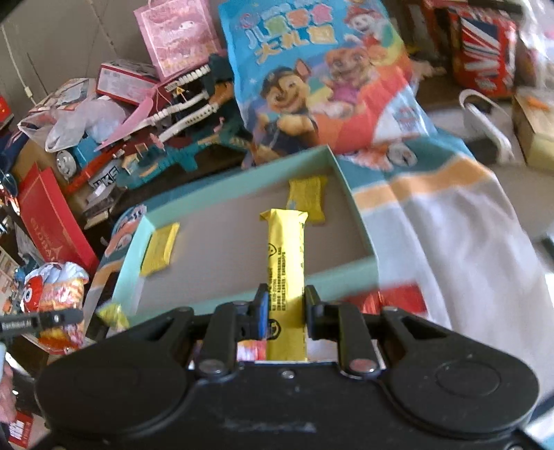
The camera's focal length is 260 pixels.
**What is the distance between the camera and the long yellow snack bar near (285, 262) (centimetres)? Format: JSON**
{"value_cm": 12.8}

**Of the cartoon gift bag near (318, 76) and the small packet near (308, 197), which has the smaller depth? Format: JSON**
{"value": "small packet"}

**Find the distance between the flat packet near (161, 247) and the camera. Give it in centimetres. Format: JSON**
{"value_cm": 42.0}

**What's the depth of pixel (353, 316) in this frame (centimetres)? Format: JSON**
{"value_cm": 8.2}

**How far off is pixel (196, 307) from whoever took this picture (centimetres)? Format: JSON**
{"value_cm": 26.6}

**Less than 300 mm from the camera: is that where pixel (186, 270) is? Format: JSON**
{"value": false}

